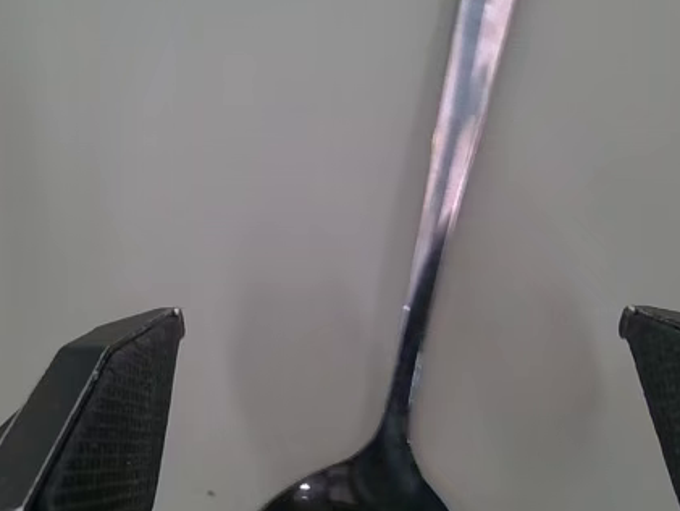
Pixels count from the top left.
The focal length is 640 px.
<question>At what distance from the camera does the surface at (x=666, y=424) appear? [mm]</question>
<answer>The distance from the camera to the surface at (x=666, y=424) is 90 millimeters.</answer>
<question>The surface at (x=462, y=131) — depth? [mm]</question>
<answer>The estimated depth of the surface at (x=462, y=131) from the camera is 142 millimeters.</answer>
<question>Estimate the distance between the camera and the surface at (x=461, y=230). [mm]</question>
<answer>The z-distance from the camera to the surface at (x=461, y=230) is 134 millimeters.</answer>
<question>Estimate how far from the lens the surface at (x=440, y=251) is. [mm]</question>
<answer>The distance from the camera to the surface at (x=440, y=251) is 132 millimeters.</answer>
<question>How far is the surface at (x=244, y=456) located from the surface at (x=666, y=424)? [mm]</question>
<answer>The surface at (x=244, y=456) and the surface at (x=666, y=424) sit about 71 millimeters from each other.</answer>
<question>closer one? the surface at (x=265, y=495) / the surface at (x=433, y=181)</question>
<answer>Depth-wise, of the surface at (x=265, y=495) and the surface at (x=433, y=181), the nearer is the surface at (x=265, y=495).</answer>
